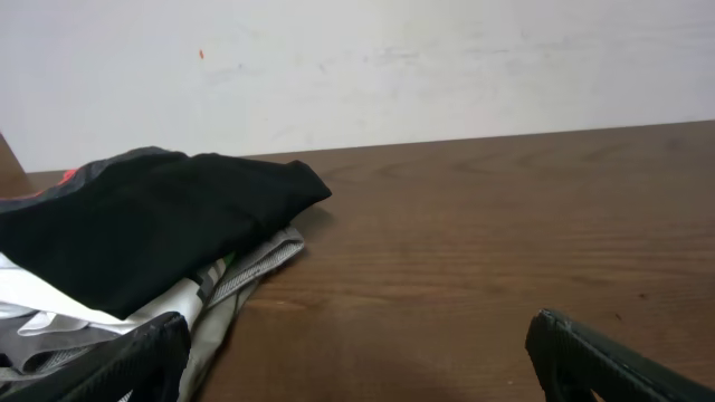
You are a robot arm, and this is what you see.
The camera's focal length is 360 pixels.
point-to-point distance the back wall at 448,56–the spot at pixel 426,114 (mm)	94
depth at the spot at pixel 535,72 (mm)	566
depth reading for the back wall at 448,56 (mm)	550
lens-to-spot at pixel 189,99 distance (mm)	569
